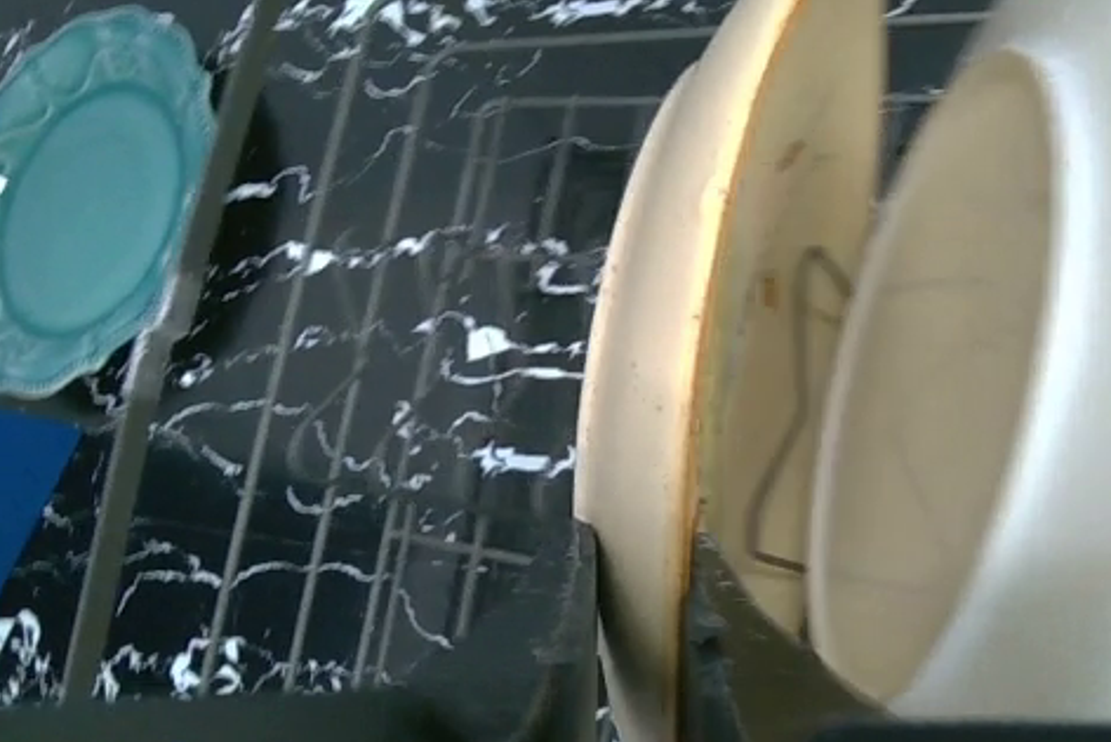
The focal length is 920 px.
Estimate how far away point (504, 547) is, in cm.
34.8
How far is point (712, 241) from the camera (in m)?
0.119
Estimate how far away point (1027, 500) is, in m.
0.113
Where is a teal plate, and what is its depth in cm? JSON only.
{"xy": [78, 168], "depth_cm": 48.0}
